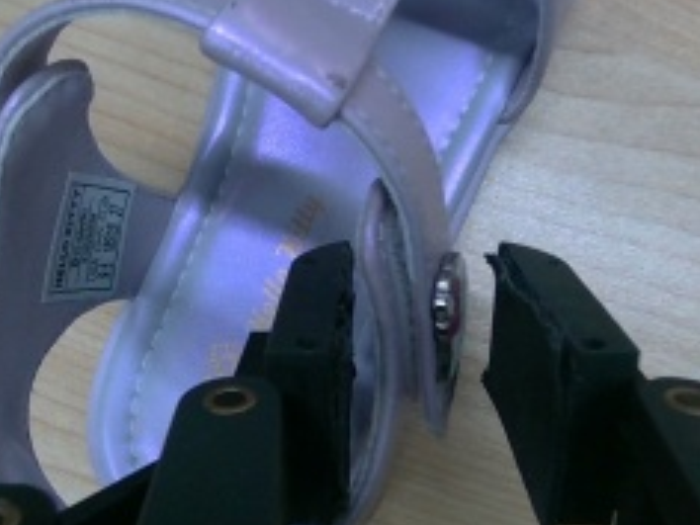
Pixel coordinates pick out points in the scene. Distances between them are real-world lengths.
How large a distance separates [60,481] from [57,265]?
0.06m

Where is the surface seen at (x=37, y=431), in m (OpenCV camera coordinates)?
(-0.065, 0.035, 0.135)

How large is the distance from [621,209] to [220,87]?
85 millimetres

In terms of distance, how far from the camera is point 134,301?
0.12 metres

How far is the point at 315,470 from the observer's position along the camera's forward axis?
7.5 centimetres

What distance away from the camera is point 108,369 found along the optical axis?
122 mm

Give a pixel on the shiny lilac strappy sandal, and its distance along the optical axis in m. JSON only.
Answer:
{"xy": [247, 179], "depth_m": 0.127}

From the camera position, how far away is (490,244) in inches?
5.24

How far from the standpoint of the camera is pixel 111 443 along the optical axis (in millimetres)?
111

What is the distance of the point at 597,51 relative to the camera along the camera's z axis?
0.13 metres

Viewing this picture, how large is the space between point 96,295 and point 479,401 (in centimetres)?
7.6

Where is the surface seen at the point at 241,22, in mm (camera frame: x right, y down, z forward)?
(-12, -27, 73)

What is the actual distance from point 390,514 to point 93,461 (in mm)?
58

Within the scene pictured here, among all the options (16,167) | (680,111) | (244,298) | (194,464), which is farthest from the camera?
(680,111)

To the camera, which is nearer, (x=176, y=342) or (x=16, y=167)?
(x=16, y=167)

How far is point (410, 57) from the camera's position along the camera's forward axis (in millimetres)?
128

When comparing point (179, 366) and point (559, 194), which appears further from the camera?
point (559, 194)

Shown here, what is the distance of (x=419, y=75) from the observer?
127 millimetres

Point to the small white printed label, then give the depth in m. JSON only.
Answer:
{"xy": [87, 241], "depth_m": 0.107}
